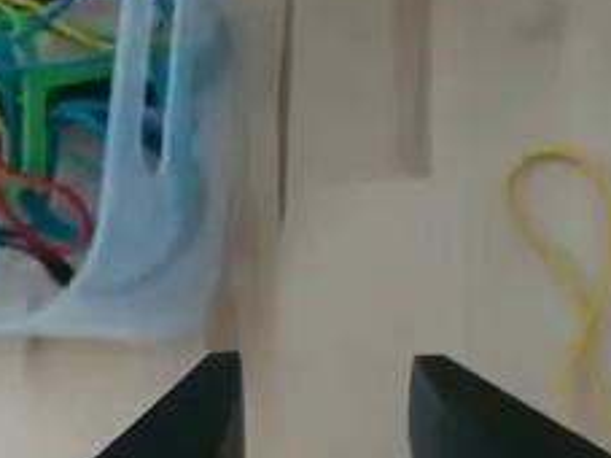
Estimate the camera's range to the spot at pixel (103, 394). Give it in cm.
about 26.7 centimetres

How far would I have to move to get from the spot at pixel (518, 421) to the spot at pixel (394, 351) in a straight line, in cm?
about 15.7 centimetres

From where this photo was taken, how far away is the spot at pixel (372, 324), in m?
about 0.246 metres

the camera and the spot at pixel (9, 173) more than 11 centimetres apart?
yep

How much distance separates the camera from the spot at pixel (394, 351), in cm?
about 24.2 centimetres

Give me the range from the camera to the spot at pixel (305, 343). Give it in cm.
about 25.1 centimetres

